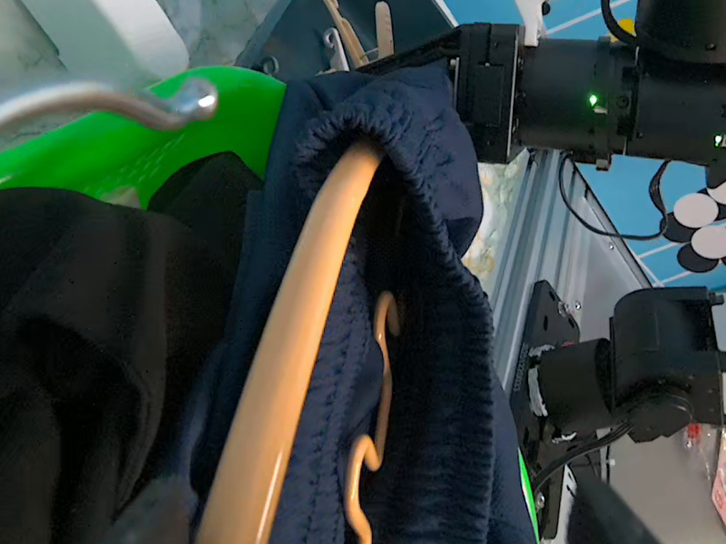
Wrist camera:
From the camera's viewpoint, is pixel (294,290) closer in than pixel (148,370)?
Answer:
yep
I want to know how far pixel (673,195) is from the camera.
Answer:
about 72.4 centimeters
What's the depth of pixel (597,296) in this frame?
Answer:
about 69.5 centimeters
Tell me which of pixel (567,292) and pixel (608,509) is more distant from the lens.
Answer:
pixel (567,292)
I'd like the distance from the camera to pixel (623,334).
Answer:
about 45.9 centimeters
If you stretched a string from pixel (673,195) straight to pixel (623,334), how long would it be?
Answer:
about 34.6 centimeters
